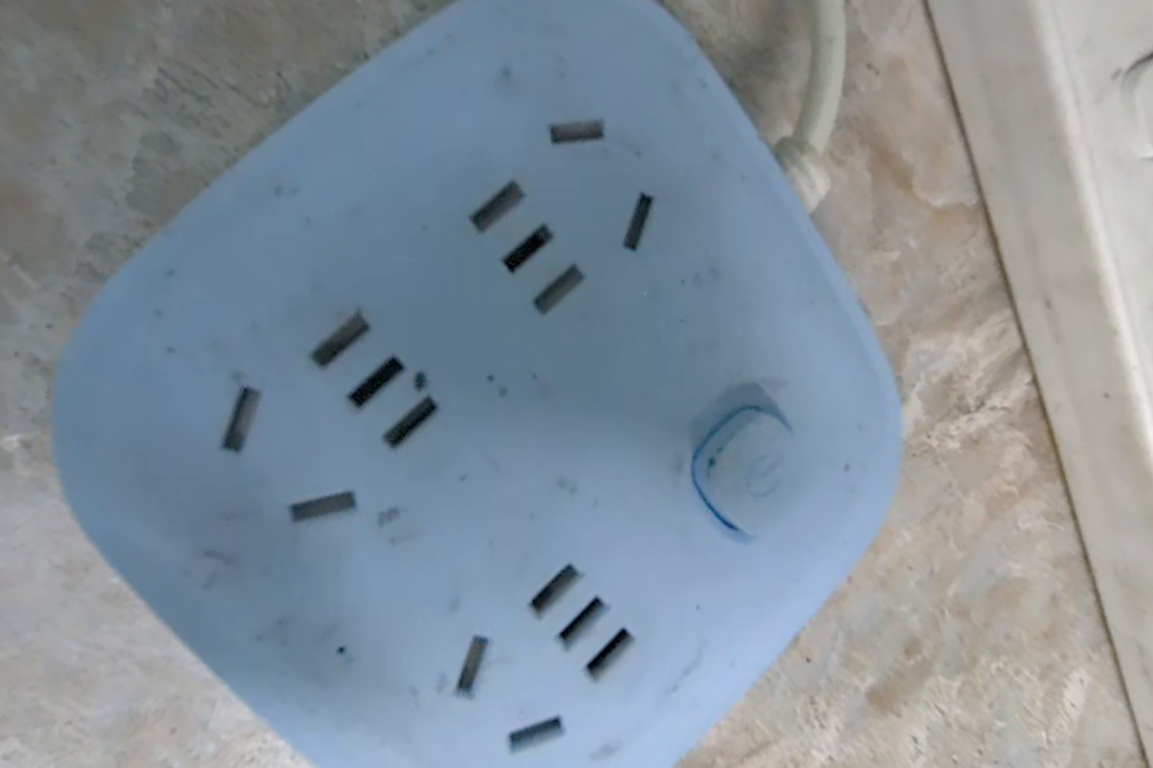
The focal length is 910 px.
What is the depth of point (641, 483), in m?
0.128
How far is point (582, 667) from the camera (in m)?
0.127
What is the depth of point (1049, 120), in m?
0.156
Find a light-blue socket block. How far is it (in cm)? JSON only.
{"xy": [478, 411], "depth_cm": 11.7}
